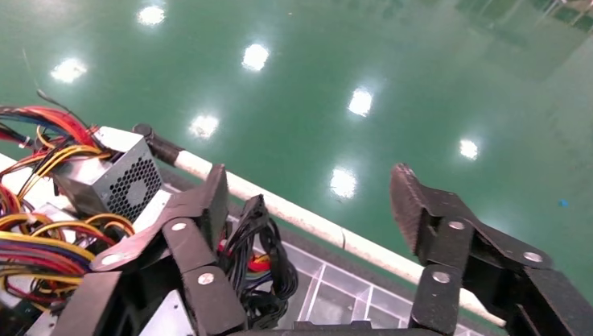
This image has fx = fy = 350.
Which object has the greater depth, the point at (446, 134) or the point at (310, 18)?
The point at (310, 18).

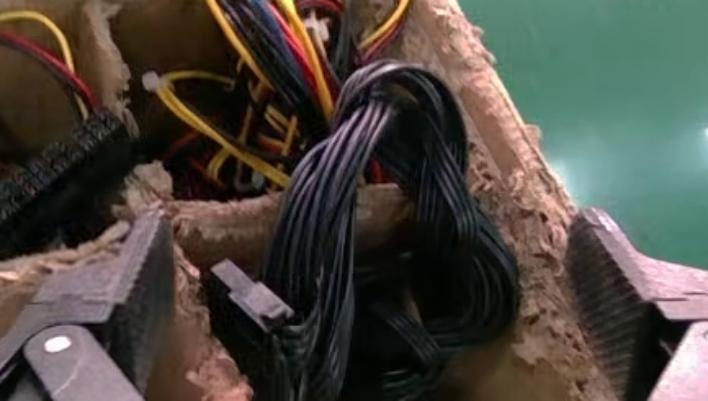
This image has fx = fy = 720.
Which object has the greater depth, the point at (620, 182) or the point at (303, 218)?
The point at (620, 182).

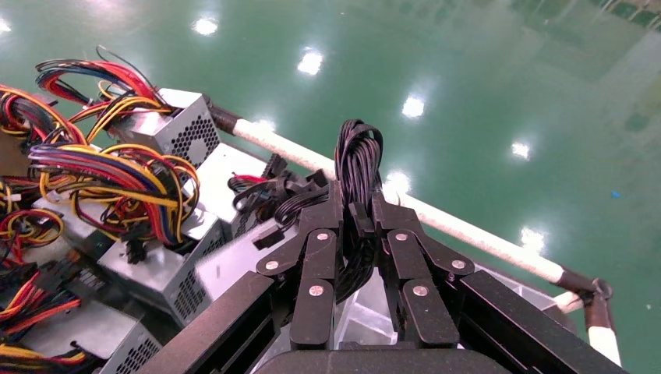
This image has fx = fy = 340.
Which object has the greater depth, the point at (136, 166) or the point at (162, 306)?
The point at (162, 306).

